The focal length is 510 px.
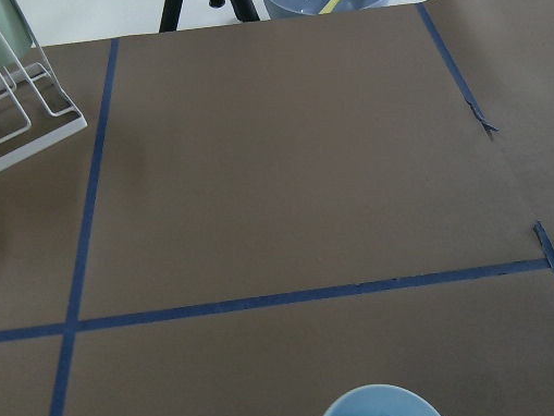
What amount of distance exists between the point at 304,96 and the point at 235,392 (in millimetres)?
323

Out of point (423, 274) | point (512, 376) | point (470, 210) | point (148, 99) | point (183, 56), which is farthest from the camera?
point (183, 56)

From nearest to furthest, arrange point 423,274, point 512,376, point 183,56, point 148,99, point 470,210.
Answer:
point 512,376 < point 423,274 < point 470,210 < point 148,99 < point 183,56

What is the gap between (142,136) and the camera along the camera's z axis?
537mm

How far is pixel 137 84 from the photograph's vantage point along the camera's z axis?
1.929 feet

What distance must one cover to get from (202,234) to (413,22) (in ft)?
1.280

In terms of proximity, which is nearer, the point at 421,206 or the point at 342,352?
the point at 342,352

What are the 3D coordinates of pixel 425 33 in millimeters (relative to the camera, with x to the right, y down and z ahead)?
(182, -215, 614)

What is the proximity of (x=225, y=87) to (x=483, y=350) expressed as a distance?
378 millimetres

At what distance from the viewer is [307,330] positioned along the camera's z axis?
1.312 ft

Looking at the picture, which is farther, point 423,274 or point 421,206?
point 421,206

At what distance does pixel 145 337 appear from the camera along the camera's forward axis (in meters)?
0.405

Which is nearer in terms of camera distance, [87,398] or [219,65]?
[87,398]

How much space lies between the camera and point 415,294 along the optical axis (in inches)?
16.22

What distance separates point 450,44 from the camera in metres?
0.598

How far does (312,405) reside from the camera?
367mm

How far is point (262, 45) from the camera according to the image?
24.32 inches

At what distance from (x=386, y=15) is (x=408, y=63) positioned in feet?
0.321

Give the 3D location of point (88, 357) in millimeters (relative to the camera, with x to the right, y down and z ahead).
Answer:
(-146, 116, 398)

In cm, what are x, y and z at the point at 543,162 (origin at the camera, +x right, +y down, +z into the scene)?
(25.8, -4.4, 48.4)

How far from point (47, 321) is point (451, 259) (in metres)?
0.338

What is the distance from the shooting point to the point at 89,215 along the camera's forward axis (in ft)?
1.572

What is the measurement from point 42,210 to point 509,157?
0.454 m
